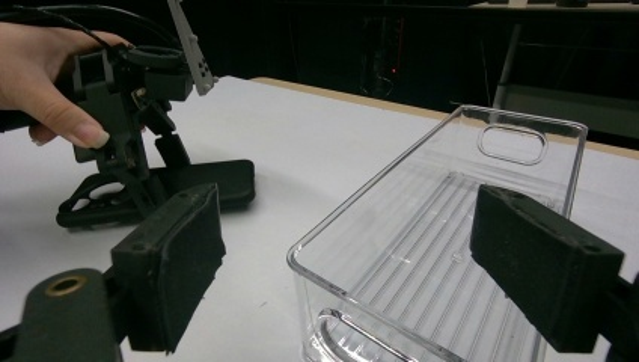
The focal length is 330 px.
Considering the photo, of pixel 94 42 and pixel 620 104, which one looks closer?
pixel 94 42

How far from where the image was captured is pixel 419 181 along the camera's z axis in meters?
0.268

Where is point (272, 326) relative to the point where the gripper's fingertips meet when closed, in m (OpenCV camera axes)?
(-0.037, 0.082, 0.086)

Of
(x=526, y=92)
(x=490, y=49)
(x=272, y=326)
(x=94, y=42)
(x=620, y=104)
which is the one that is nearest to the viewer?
(x=272, y=326)

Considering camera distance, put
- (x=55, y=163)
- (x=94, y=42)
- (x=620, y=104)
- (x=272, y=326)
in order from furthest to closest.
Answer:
(x=620, y=104) → (x=55, y=163) → (x=94, y=42) → (x=272, y=326)

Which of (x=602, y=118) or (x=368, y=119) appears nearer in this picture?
(x=368, y=119)

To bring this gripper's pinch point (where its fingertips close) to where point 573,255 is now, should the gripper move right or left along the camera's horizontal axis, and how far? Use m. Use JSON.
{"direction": "right", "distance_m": 0.041}

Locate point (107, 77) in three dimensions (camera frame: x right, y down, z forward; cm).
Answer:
(-14.5, -7.1, 22.4)

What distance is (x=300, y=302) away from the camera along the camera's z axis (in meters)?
0.154

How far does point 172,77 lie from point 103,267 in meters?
0.151

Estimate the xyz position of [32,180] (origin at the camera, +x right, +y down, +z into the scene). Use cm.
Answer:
(-31.6, 0.0, 35.8)

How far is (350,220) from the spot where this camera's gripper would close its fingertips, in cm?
7.4

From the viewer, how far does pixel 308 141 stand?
0.430 m

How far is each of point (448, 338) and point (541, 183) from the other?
7.61 inches

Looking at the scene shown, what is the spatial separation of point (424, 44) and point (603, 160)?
1.704 metres

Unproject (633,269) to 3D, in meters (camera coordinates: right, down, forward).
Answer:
(0.220, 0.062, 0.227)

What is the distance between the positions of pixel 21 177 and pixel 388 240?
1.322ft

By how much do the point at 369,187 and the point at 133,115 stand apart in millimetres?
186

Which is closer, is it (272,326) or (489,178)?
(272,326)

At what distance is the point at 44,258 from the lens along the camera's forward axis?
25.3cm

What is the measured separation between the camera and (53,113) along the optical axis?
0.669ft

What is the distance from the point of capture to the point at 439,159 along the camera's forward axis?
0.297 metres

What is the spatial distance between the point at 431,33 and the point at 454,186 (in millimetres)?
1769

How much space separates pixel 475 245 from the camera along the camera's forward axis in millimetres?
98

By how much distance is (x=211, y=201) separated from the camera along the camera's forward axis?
8.9 cm

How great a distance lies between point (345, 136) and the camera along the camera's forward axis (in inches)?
17.32

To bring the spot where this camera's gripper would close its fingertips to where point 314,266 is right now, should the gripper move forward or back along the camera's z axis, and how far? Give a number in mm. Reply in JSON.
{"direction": "forward", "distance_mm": 53}
